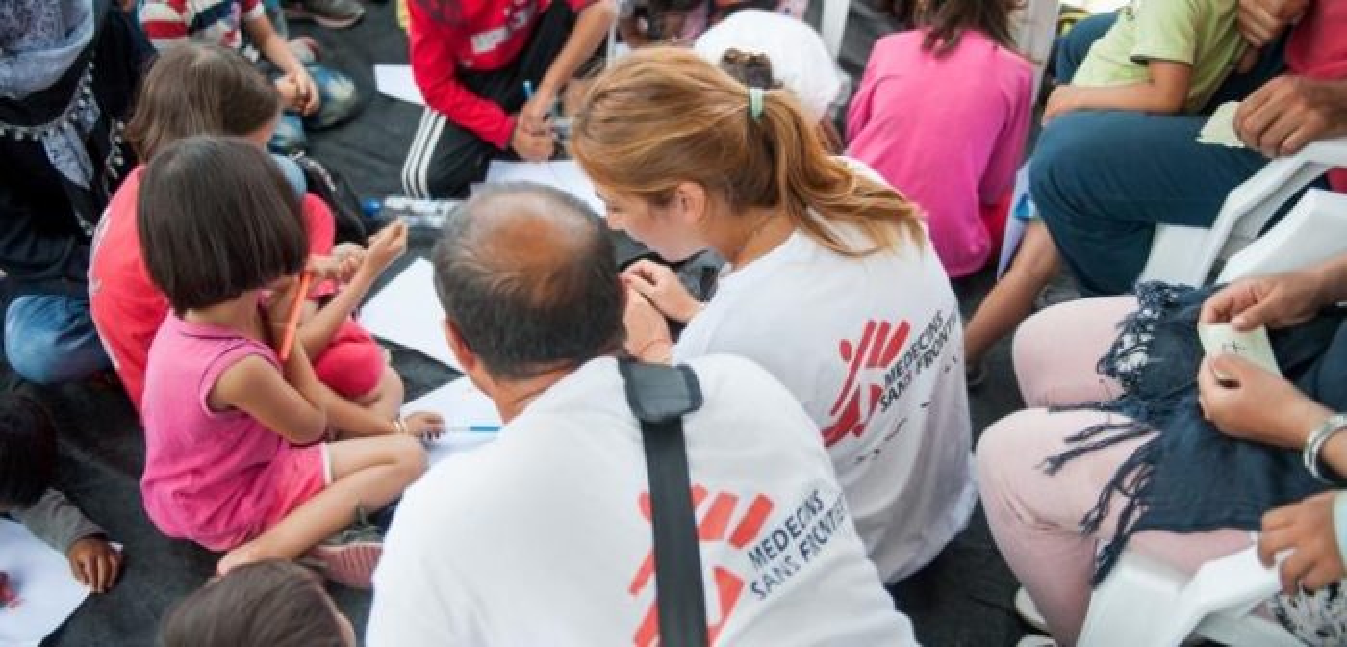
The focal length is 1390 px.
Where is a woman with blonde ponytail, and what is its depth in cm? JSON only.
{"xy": [791, 284], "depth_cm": 168.0}
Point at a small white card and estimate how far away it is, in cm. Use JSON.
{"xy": [1240, 345], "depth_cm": 178.3}
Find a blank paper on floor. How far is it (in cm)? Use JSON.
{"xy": [410, 314], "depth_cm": 248.7}
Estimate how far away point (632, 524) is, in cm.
140.0
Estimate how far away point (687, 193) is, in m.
1.726
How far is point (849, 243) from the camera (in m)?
1.724
